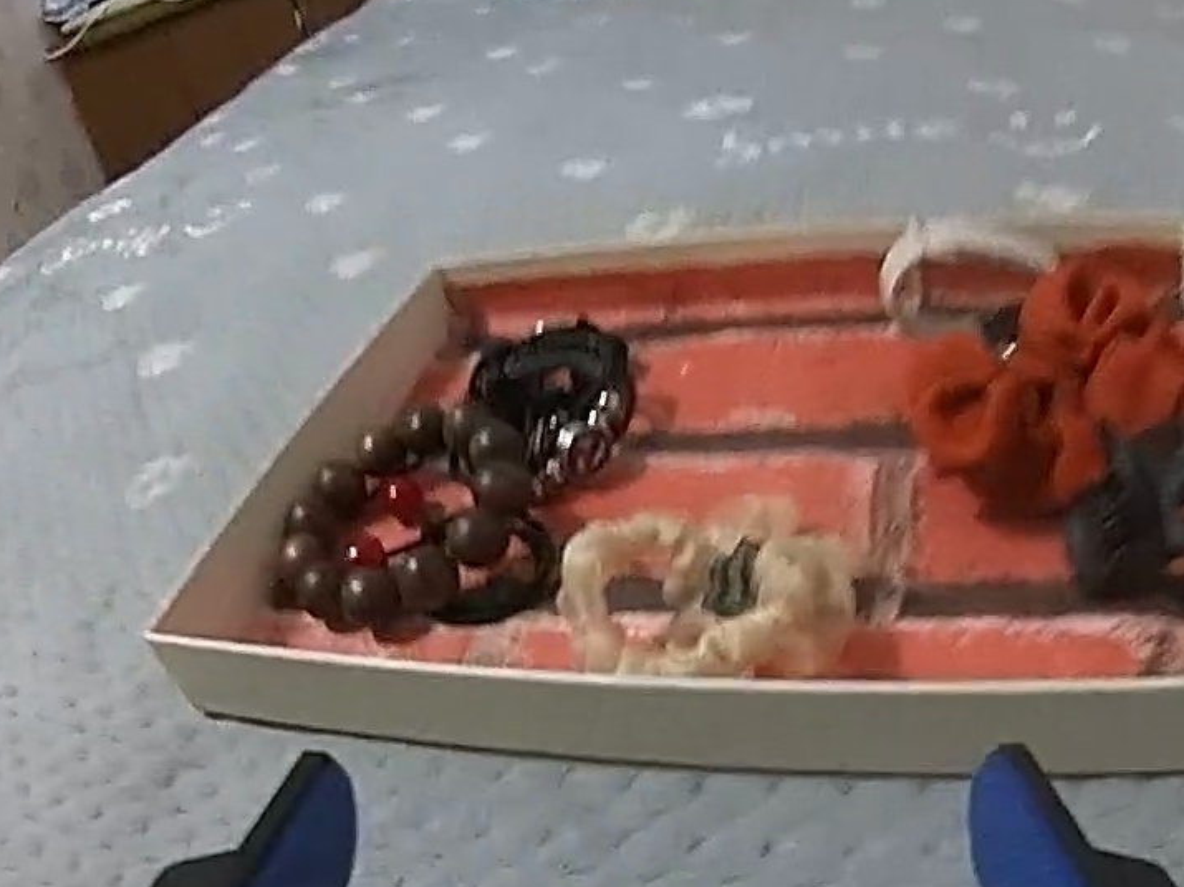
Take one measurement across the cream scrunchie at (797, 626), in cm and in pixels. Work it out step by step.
True size ≈ 7.4 cm
Edge pixels: (560, 589), (855, 589)
Size in the image = 855 - 560 = 295 px
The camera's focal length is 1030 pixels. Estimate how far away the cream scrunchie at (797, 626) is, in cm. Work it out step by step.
Distance from the camera = focal length × true size / size in the image = 1030 × 7.4 / 295 = 25.8 cm
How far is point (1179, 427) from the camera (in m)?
0.253
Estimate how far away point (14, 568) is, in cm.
37.8
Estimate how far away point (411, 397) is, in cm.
41.8
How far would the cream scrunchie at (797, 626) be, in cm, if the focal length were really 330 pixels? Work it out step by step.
Distance from the camera = focal length × true size / size in the image = 330 × 7.4 / 295 = 8.3 cm
